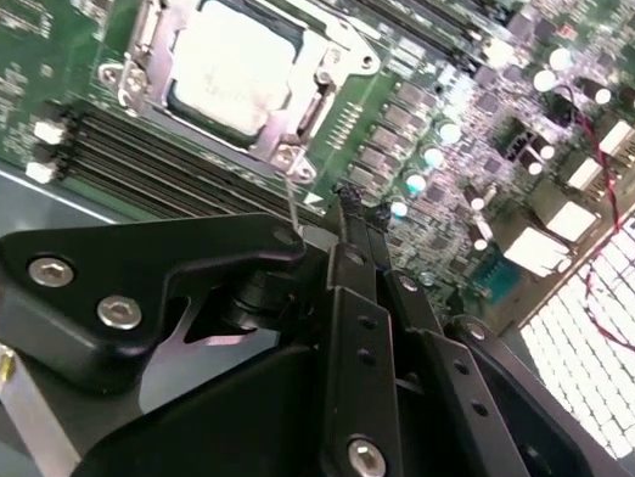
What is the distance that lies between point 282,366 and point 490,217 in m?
0.178

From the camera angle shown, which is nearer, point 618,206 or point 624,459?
point 624,459

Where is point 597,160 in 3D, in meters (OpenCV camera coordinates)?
(0.116, -0.033, 0.200)

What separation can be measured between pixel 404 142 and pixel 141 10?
0.119 metres

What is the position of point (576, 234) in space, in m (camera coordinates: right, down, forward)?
(0.109, -0.002, 0.203)

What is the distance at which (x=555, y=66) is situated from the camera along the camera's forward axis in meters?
0.190

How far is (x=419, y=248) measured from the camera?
0.796ft

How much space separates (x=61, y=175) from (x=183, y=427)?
19.2cm

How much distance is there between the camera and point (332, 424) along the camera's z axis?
0.064 m

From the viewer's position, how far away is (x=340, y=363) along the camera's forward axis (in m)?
0.077

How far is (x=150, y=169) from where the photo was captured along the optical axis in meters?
0.225

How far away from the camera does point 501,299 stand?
9.39 inches

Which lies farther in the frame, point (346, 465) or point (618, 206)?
point (618, 206)

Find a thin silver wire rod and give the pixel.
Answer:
(293, 207)

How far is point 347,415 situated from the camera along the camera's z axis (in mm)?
67

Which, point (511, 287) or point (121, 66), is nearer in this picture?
point (121, 66)

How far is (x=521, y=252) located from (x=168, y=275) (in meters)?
0.169

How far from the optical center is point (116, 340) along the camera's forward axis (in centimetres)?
6.6
